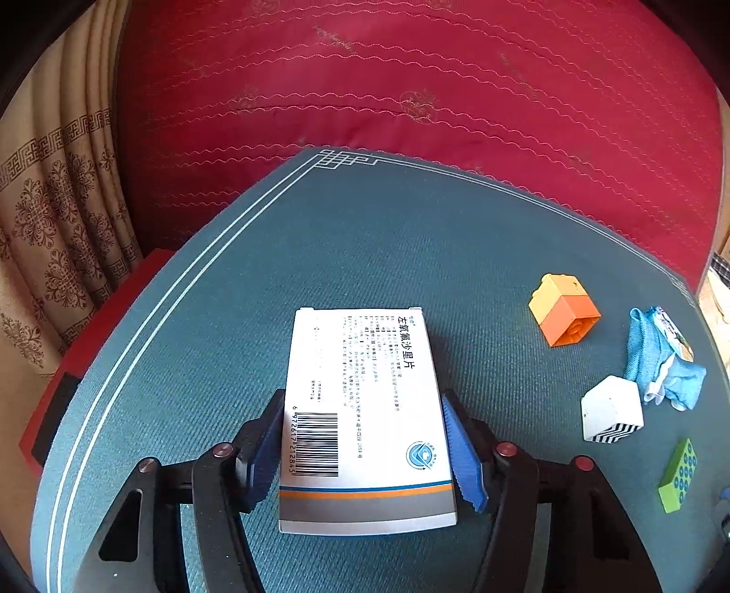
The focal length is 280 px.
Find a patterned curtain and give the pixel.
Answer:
[50, 219]

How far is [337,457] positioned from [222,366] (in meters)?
0.083

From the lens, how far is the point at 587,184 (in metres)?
0.358

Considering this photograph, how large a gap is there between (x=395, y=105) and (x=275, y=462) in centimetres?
49.4

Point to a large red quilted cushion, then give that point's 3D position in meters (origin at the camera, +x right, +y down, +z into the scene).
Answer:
(411, 91), at (0.072, -0.373, 0.340)

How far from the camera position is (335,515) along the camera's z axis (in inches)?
3.19

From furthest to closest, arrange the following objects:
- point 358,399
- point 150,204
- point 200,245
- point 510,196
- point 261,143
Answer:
point 150,204 → point 261,143 → point 510,196 → point 200,245 → point 358,399

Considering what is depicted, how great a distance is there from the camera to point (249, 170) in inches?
17.90

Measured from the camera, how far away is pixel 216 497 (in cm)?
5.4

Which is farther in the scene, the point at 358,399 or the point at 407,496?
the point at 358,399

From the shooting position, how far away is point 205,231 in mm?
210

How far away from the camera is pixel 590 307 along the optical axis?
5.69 inches

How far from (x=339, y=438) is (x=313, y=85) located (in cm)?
50.4

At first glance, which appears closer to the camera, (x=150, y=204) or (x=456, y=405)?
(x=456, y=405)

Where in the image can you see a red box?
(59,379)

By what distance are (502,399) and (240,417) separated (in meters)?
0.135

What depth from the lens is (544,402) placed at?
0.446 feet

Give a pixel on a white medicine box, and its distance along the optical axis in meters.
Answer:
(361, 392), 0.110 meters

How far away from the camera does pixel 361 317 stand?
0.438 ft

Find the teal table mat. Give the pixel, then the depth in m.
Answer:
(388, 237), 0.218 m

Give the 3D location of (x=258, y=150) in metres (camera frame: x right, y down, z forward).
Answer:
(-0.202, -0.320, 0.426)

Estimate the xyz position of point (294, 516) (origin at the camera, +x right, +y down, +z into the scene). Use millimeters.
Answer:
(-25, 68, 80)
